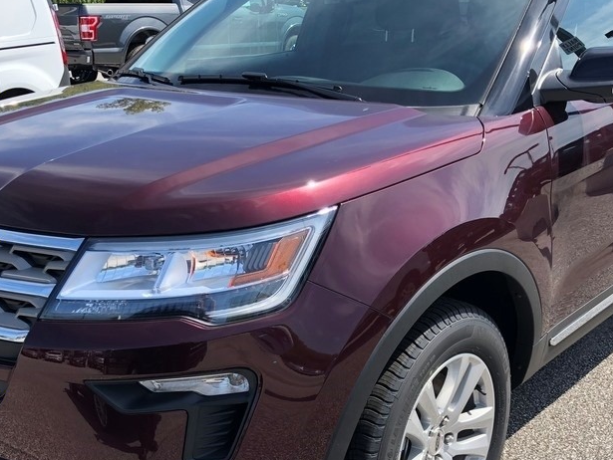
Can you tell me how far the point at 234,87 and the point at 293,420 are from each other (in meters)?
1.47

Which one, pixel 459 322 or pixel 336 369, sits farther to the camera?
pixel 459 322

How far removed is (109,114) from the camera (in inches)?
102

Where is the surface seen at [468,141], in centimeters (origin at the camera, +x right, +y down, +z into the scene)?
(46, -25, 234)

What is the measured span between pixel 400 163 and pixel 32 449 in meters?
1.13

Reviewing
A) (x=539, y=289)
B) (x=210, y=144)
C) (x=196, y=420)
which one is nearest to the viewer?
(x=196, y=420)

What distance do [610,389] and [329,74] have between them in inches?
75.2

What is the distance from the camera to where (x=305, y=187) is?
6.28 ft

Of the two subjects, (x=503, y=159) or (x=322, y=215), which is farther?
(x=503, y=159)

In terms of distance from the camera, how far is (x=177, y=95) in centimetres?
287

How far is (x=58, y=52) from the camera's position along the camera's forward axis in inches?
324

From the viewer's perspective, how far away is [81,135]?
2.33 meters

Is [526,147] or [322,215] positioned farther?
[526,147]

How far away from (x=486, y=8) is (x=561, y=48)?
0.95 feet

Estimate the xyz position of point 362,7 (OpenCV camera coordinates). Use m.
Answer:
(0.21, -0.84, 3.15)

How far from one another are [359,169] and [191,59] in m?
1.54

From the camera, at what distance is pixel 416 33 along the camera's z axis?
2933 millimetres

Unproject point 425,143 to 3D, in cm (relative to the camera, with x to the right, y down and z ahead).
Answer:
(32, -23, 224)

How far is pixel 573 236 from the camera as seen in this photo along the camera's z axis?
9.21 ft

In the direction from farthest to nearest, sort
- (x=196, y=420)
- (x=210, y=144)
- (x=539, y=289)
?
(x=539, y=289) → (x=210, y=144) → (x=196, y=420)

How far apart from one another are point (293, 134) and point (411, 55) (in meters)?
0.83

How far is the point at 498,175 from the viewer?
2.40 meters

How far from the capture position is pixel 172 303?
1777mm
